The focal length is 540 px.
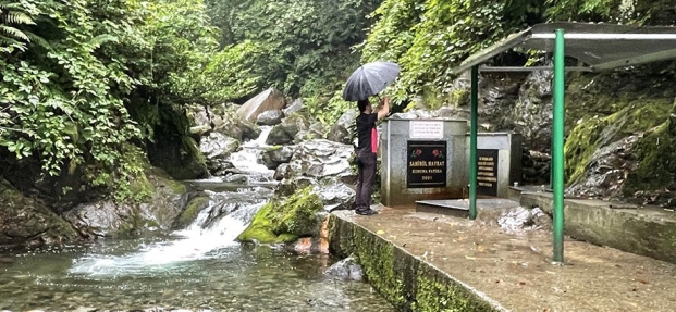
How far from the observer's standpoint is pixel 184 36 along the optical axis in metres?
13.1

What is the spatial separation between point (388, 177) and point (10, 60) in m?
6.84

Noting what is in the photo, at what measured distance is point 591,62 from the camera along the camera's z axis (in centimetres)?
673

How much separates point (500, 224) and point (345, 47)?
2399 centimetres

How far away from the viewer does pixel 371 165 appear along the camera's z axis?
8359 millimetres

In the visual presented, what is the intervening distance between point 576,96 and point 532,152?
123 cm

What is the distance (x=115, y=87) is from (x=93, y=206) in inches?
104

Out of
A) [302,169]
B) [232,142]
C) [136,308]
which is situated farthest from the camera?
[232,142]

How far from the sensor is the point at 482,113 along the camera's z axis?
440 inches

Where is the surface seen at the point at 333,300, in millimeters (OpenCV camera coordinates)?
(-50, 1619, 5975)

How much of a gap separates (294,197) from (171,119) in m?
5.76

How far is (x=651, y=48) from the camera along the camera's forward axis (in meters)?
5.46

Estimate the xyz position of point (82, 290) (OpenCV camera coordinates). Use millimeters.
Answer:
(-3125, 1649, 6458)

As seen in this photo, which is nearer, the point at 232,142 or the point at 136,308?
the point at 136,308

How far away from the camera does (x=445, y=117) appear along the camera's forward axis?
962 centimetres

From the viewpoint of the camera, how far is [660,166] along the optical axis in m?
6.21

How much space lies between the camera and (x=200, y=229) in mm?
10938

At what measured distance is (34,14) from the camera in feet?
29.0

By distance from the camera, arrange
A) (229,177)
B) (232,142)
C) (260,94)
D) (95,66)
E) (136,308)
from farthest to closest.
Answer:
(260,94), (232,142), (229,177), (95,66), (136,308)

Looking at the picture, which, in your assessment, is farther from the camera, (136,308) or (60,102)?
(60,102)

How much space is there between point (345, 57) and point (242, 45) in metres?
15.7

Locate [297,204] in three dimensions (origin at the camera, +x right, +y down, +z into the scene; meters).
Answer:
(-0.73, 0.89, 9.72)

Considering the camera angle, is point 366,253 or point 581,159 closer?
point 366,253
